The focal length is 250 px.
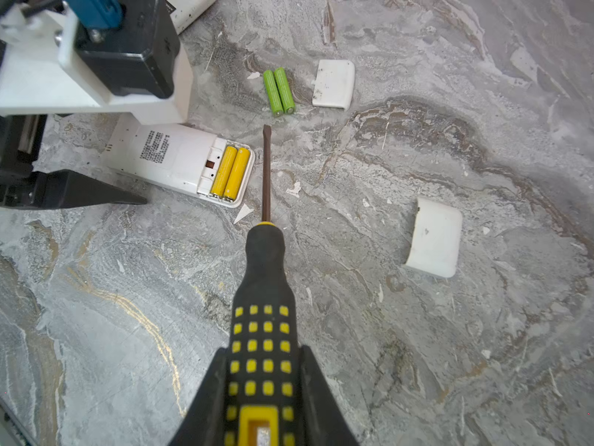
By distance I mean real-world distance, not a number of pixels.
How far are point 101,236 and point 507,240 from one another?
33.5 centimetres

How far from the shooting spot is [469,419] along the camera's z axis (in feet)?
0.636

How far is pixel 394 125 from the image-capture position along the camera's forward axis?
0.241m

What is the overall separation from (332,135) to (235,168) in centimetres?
9.4

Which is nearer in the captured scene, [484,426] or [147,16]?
[147,16]

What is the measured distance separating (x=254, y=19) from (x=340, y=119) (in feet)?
0.463

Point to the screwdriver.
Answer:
(263, 271)

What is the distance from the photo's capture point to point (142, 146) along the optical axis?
0.197m

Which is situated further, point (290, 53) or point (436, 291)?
point (290, 53)

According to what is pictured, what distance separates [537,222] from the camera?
0.231 m

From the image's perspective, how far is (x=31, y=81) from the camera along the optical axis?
10.3 cm

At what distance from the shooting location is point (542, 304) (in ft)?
0.710

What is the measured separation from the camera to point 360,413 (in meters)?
0.187

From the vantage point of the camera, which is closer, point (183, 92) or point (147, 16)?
point (147, 16)

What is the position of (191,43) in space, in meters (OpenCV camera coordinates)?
(-0.112, -0.177, 0.244)

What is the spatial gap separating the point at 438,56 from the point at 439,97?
0.043 m

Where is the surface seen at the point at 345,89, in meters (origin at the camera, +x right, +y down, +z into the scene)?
(0.042, -0.116, 0.238)

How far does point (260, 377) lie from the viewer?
0.223 feet
